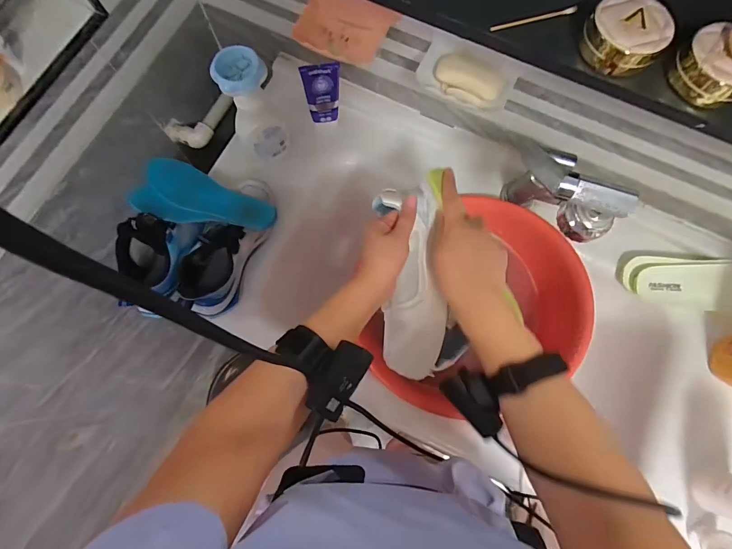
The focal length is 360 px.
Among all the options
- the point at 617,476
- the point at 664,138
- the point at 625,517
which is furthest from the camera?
the point at 664,138

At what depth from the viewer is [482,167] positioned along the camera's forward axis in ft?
2.134

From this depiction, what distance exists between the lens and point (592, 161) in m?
0.571

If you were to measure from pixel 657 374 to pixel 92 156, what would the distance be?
99.5 cm

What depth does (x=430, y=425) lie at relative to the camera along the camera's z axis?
0.559 metres

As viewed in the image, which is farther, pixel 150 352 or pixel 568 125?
pixel 150 352

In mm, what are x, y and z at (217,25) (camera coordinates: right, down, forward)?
(-289, -488, 705)

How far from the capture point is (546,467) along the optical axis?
0.298m

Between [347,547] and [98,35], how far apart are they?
2.332 ft

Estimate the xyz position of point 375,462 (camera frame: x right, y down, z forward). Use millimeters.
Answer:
(12, 231, 442)

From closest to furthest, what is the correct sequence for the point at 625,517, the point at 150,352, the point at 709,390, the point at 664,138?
the point at 625,517
the point at 664,138
the point at 709,390
the point at 150,352

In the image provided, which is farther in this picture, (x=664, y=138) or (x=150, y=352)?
(x=150, y=352)

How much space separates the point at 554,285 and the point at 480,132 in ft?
0.940

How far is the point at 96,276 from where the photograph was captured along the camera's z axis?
76mm

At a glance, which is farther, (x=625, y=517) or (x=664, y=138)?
(x=664, y=138)

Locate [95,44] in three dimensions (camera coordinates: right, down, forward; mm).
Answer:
(-394, -336, 527)

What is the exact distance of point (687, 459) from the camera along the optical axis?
54.3 cm

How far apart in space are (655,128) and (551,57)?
0.226 metres

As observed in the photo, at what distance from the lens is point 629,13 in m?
0.333

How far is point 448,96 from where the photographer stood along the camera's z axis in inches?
19.43

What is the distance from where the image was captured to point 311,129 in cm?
64.8

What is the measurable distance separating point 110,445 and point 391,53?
1.215 meters

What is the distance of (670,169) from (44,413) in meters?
1.228
